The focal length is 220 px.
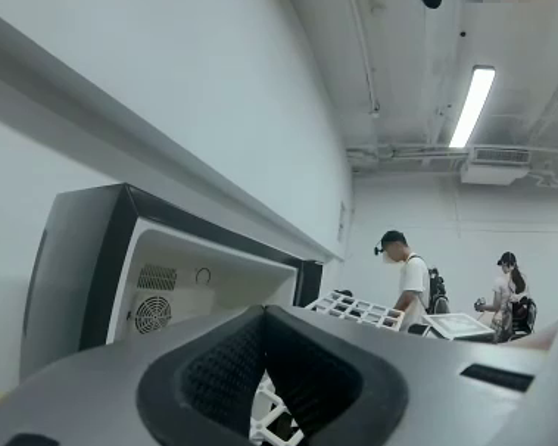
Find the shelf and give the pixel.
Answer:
(365, 312)

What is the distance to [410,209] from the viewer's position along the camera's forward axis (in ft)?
10.85

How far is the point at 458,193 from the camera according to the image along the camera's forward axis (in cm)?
305.0

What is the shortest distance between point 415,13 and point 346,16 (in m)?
0.64

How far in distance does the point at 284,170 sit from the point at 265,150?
26.1 cm

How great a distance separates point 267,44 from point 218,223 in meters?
1.05

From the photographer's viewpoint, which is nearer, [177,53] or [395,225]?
[177,53]

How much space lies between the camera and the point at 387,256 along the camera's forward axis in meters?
1.75

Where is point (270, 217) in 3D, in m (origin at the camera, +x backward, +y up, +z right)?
(-1.395, 0.036, -0.056)

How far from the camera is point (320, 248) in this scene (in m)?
2.40

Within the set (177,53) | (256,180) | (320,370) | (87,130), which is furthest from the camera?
(256,180)

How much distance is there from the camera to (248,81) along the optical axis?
0.93 meters

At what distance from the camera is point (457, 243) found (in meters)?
2.89

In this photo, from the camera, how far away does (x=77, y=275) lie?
15.5cm

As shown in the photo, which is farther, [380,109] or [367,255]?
[367,255]

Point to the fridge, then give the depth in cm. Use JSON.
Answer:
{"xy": [90, 262], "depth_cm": 14.6}

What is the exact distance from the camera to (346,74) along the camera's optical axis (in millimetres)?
1938

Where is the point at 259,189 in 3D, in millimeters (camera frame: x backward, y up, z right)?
(-1109, 171, -97)

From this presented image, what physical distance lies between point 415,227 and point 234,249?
3.64 metres
